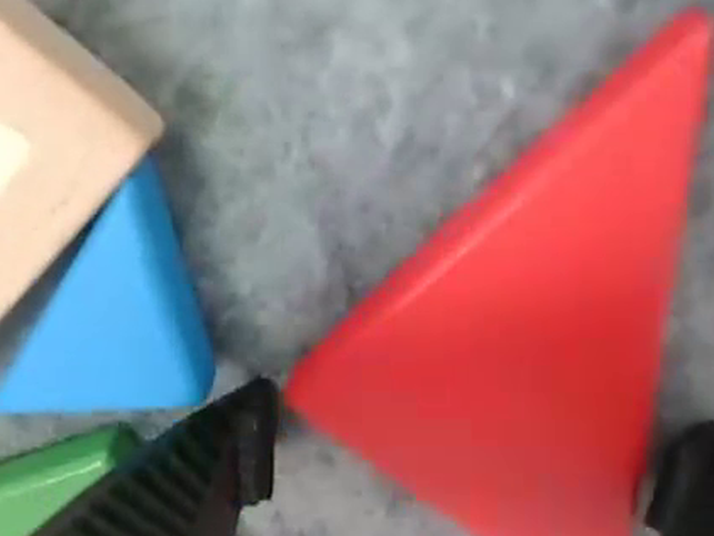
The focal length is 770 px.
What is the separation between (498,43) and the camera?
87mm

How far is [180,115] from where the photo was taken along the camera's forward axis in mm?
93

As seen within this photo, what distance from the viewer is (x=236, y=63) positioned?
0.294ft

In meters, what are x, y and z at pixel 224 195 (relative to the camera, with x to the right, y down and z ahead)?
(-0.017, -0.009, 0.098)

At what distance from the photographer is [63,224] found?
0.091 m

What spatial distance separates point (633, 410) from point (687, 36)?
4.8 cm

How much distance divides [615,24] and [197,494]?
0.240ft

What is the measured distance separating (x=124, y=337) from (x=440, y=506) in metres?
0.052

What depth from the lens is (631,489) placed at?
0.362 ft

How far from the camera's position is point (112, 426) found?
11.7cm

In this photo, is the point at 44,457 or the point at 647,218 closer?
the point at 647,218

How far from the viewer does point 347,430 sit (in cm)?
10.7

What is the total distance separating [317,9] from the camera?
8.6cm

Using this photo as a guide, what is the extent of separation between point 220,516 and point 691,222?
0.070 meters

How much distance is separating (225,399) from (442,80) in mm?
52

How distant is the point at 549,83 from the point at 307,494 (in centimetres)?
7.4

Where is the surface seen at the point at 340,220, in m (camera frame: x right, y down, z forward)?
(-0.002, -0.006, 0.099)

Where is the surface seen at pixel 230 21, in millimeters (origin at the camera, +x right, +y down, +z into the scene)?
(-14, -28, 87)

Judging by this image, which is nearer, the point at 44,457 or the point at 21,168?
the point at 21,168

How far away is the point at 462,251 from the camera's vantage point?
3.60 inches
